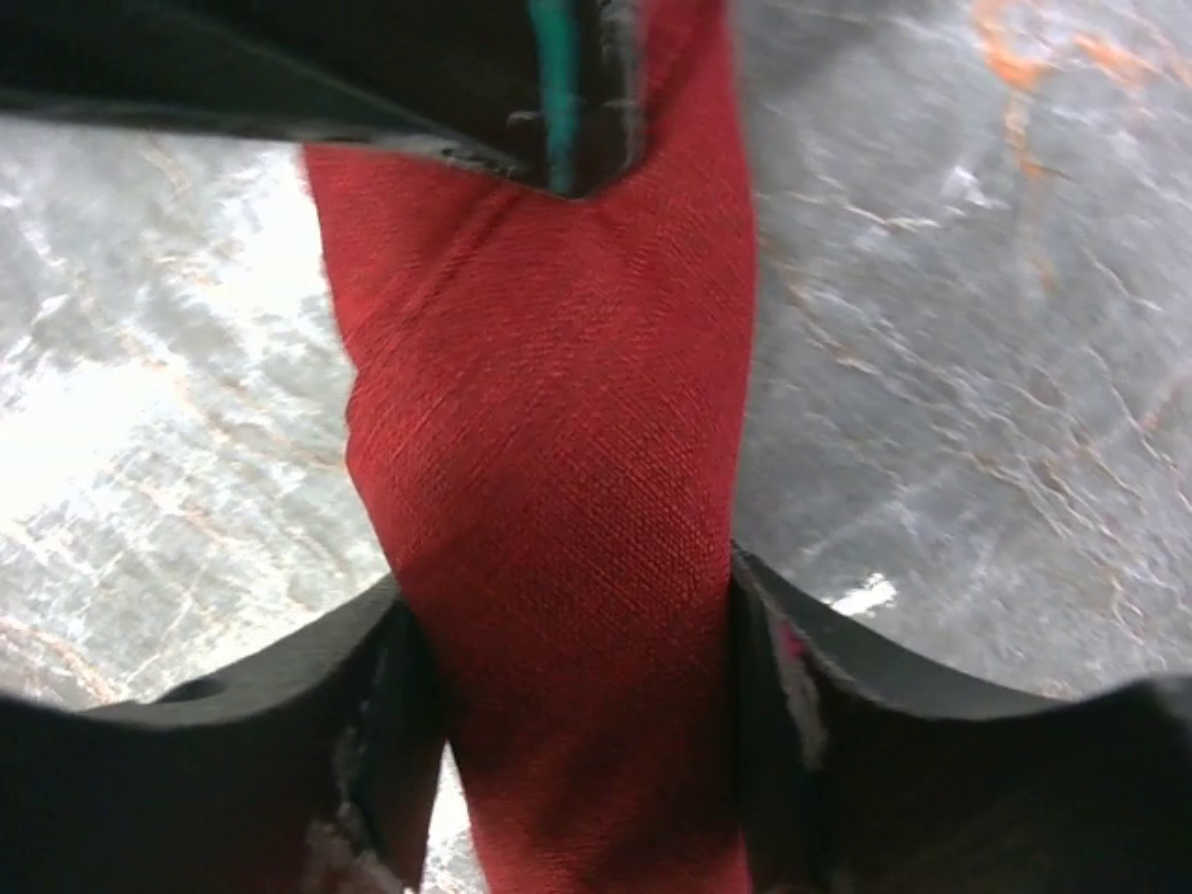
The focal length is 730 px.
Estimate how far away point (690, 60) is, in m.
0.104
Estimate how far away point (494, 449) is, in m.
0.107
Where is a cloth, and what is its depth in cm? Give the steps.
Location: (548, 349)
Edge pixels: (361, 490), (736, 441)
Size in the image = √((736 − 361)² + (490 − 441)²) = 378 px
True size ≈ 6.0 cm
Distance from the camera = focal length × true size ÷ size in the image = 730 × 6.0 ÷ 378 = 11.6 cm
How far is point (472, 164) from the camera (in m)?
0.089
